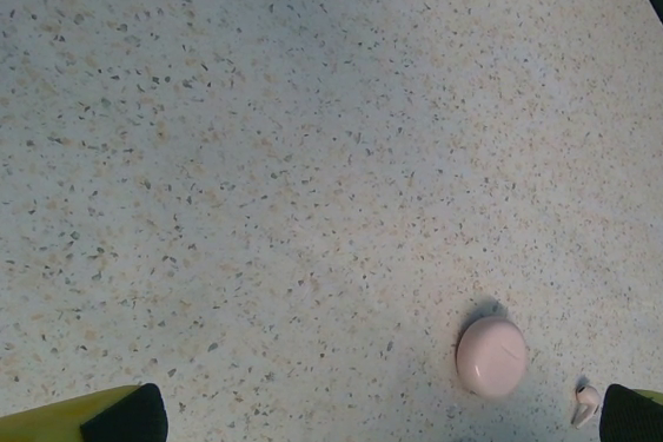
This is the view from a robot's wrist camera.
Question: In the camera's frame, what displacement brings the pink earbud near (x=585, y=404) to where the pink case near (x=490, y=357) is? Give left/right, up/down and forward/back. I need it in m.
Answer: 0.093 meters left, 0.056 meters up, 0.079 meters back

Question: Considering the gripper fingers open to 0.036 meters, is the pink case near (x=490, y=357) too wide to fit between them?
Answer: yep

